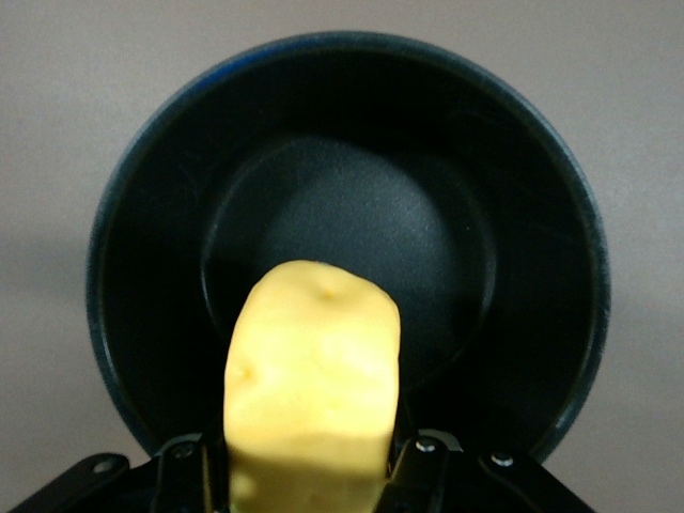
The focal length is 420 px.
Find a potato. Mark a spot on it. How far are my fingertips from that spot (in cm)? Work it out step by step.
Where the fingertips would meet: at (317, 408), depth ≈ 16.4 cm
Potato: at (312, 368), depth ≈ 12.0 cm
Forward = object depth − fingertip depth = 12.0 − 16.4 = -4.4 cm
Right of the fingertips ≈ 0.2 cm
Down from the fingertips ≈ -2.8 cm
Straight-line distance = √(forward² + right² + down²) = √((-4.4)² + 0.2² + (-2.8)²) = 5.2 cm
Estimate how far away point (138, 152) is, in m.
0.140
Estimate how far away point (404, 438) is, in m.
0.122
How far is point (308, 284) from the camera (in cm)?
13.3
